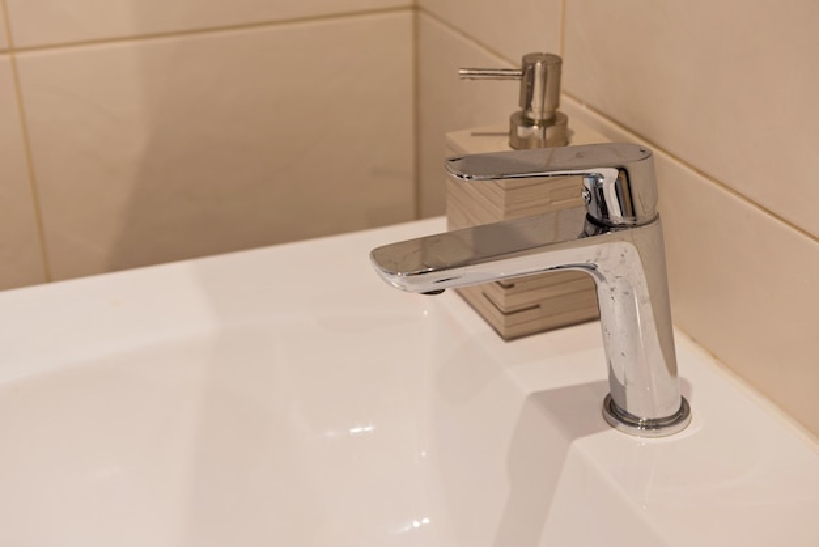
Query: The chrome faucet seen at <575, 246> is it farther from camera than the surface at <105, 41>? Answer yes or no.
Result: no
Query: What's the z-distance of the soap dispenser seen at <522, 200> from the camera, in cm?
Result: 91.0 centimeters
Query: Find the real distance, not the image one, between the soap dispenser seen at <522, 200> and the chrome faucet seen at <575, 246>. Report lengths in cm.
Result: 9.9 centimeters
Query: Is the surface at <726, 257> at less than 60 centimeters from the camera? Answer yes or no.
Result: no
